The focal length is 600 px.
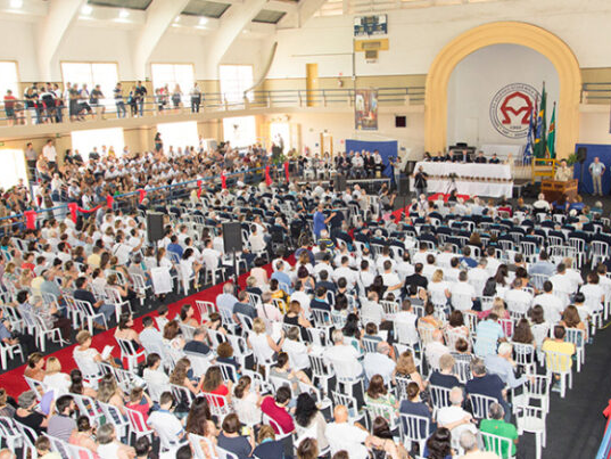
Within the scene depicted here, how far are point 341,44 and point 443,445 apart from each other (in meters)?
26.7

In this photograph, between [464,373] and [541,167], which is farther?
[541,167]

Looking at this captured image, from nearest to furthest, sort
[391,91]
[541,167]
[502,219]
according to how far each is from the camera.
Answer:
[502,219]
[541,167]
[391,91]

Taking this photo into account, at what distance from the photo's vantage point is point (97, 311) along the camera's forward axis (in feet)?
36.5

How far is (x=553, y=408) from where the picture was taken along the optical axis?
788 centimetres

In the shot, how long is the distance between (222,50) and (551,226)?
2053 centimetres

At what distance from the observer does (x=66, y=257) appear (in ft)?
42.3

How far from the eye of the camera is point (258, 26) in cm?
3102

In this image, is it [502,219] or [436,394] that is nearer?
[436,394]

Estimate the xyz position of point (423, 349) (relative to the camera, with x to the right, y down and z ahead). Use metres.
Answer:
(1.77, 1.78, 8.86)

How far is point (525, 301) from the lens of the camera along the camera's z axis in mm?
9401

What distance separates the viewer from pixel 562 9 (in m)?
23.7

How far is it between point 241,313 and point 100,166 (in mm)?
15303

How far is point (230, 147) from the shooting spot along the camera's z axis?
30996 millimetres

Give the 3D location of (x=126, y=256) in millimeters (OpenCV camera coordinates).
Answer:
(-3873, 594, 13212)

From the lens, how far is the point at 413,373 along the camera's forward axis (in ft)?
23.5

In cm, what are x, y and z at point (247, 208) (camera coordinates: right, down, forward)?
(-165, -58, 1717)

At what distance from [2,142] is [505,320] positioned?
68.4ft

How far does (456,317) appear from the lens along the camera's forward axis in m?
8.19

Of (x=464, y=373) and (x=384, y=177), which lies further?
(x=384, y=177)

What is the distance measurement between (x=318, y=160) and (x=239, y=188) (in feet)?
22.0

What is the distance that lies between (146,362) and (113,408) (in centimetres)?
137

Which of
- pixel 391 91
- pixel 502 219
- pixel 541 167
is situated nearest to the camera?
pixel 502 219
